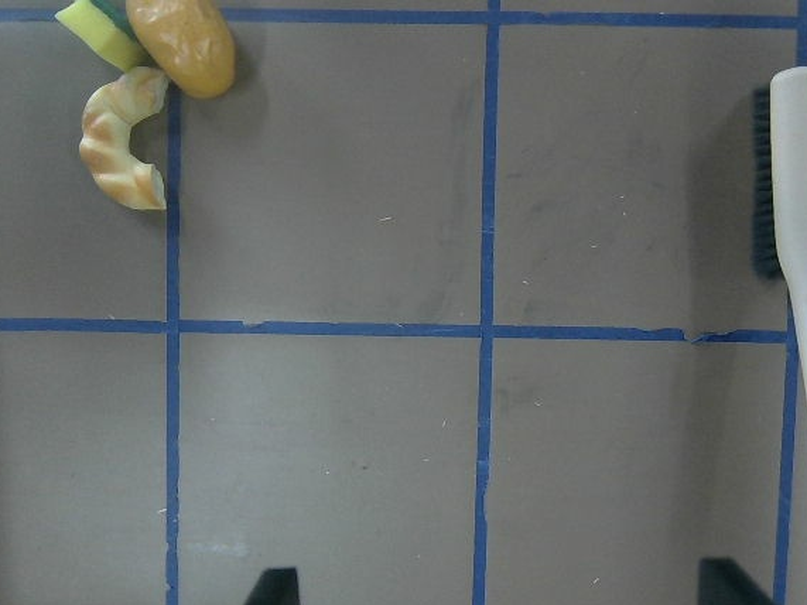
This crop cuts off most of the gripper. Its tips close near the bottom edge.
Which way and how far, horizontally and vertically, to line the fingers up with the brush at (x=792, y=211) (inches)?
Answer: right by 8.8 inches, then up by 4.6 inches
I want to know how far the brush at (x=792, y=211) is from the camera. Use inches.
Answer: about 17.6 inches
